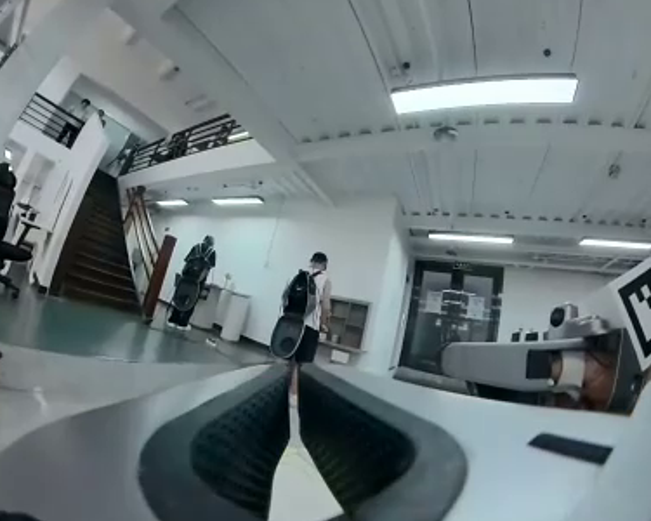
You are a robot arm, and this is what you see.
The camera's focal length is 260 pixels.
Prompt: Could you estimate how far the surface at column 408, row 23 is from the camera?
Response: Roughly 130.6 cm.

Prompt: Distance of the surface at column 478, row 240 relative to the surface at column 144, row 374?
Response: 413.3 cm or so.

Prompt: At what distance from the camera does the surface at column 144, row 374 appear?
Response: Looks like 168.0 cm.

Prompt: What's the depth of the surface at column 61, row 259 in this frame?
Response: 214.3 cm, roughly.

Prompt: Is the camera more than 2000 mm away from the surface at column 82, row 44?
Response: Yes

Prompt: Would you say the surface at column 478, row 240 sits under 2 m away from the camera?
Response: No

